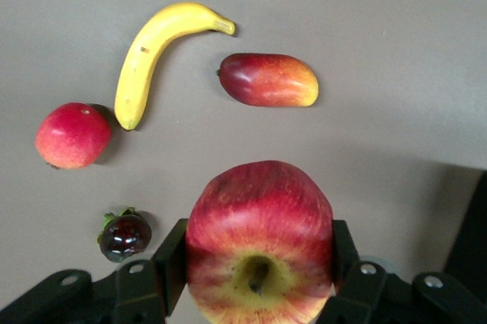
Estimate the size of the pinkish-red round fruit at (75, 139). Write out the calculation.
Physical span ≈ 7.2 cm
Edge pixels: (50, 114), (95, 159)
Span in pixels = sqrt((95 - 50)^2 + (159 - 114)^2) = 64 px
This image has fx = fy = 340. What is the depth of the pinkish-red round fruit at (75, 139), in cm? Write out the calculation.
Distance from the camera = focal length * physical span / span in pixels = 340 * 7.2 / 64 = 38.2 cm
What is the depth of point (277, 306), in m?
0.137
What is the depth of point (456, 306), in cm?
9.4
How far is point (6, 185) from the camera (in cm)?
45.8
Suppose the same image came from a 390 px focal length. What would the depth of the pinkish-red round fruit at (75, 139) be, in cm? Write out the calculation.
Distance from the camera = focal length * physical span / span in pixels = 390 * 7.2 / 64 = 43.9 cm
